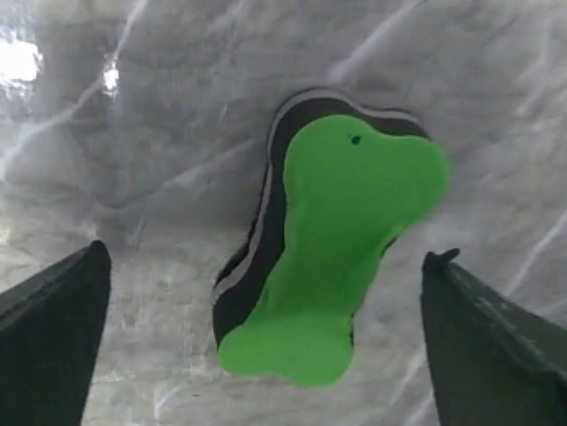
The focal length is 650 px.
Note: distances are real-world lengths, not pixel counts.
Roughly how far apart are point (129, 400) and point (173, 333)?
29 millimetres

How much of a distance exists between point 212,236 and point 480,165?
7.0 centimetres

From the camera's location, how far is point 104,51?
135 millimetres

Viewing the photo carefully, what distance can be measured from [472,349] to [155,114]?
0.274 ft

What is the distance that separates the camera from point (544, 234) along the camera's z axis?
17.6cm

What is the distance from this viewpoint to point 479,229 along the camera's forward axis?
0.172 metres

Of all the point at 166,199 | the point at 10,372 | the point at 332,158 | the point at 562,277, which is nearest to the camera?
the point at 10,372

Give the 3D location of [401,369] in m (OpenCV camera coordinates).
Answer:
(0.036, 0.047, 0.197)

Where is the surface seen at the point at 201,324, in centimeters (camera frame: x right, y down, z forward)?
(-2.3, 3.1, 17.8)

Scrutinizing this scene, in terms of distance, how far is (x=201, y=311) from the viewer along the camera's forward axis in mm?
176

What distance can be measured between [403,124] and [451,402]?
5.8cm

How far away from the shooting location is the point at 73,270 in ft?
0.414

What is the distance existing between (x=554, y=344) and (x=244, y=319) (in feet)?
0.254

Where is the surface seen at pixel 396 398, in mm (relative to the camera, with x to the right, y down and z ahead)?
(36, 58, 204)

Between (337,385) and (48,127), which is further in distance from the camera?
(337,385)

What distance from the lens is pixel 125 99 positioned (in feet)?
0.464

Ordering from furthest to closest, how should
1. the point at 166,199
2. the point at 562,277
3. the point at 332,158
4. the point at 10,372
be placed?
the point at 562,277
the point at 166,199
the point at 332,158
the point at 10,372

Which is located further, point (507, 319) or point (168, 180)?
point (168, 180)

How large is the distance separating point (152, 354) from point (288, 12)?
0.102 metres

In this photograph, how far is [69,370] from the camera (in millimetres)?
125

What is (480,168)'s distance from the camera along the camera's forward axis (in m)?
0.162

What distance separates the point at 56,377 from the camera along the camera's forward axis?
0.387ft

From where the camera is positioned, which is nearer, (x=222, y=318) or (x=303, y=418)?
(x=222, y=318)
